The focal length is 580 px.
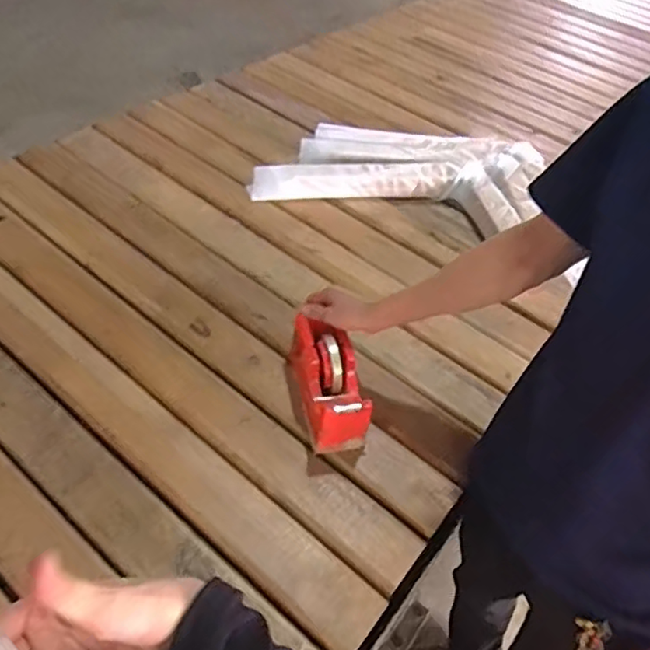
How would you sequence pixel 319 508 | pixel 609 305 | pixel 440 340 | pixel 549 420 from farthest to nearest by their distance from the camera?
1. pixel 440 340
2. pixel 319 508
3. pixel 549 420
4. pixel 609 305

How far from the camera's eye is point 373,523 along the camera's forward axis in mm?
812

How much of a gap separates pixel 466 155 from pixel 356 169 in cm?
30.8

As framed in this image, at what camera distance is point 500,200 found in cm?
129.6

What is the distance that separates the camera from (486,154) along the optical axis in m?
1.434

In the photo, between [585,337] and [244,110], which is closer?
[585,337]

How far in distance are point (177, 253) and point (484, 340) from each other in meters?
0.662

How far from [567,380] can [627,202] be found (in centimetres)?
20.9

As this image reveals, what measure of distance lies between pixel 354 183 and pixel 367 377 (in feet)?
1.656

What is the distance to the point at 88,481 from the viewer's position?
2.697ft

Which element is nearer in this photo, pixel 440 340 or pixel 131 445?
pixel 131 445

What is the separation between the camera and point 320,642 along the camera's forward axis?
2.333 feet

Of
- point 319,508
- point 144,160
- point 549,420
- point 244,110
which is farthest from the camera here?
point 244,110

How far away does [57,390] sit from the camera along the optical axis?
90.5cm

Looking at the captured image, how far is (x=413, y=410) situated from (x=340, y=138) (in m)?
0.791

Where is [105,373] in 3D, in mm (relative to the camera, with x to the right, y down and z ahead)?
(-350, 77, 922)

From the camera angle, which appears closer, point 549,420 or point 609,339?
point 609,339

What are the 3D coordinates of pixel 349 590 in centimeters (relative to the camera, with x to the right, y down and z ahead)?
(3.2, 34.3, 74.8)

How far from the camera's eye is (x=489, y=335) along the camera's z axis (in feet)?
3.521

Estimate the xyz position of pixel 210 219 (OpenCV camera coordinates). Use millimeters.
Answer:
(-254, -234, 1284)

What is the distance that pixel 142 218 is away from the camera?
4.238ft

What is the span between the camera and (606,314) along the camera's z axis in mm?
594

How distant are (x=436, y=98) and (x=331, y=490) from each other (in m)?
1.599
